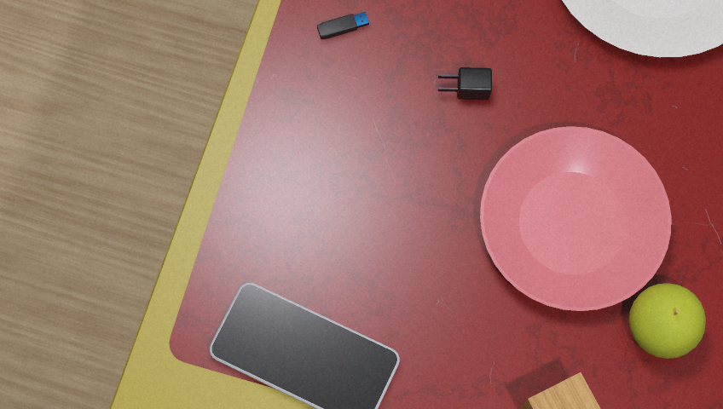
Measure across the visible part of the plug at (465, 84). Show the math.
Real size ≈ 2.9 cm
Opposite edges: (465, 67), (465, 99)
Apparent size = 99 - 67 = 32 px
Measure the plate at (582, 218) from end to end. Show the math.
Real size ≈ 16.9 cm
Opposite edges: (480, 218), (670, 218)
Apparent size = 670 - 480 = 190 px
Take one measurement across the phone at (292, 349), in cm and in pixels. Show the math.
Real size ≈ 15.5 cm
Opposite edges: (224, 317), (384, 393)
Apparent size = sqrt((384 - 224)^2 + (393 - 317)^2) = 177 px
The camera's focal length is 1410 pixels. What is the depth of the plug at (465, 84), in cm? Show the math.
Distance from the camera = focal length * real size / apparent size = 1410 * 2.9 / 32 = 127.8 cm
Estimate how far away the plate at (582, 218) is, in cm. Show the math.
Distance from the camera = focal length * real size / apparent size = 1410 * 16.9 / 190 = 125.4 cm
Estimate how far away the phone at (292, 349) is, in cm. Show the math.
Distance from the camera = focal length * real size / apparent size = 1410 * 15.5 / 177 = 123.5 cm
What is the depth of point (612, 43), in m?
1.300
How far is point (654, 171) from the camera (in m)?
1.263
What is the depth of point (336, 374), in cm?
122.6
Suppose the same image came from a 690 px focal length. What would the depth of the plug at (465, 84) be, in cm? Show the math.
Distance from the camera = focal length * real size / apparent size = 690 * 2.9 / 32 = 62.5 cm
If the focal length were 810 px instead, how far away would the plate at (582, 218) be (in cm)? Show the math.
Distance from the camera = focal length * real size / apparent size = 810 * 16.9 / 190 = 72.0 cm
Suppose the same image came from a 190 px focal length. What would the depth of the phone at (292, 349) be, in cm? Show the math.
Distance from the camera = focal length * real size / apparent size = 190 * 15.5 / 177 = 16.6 cm
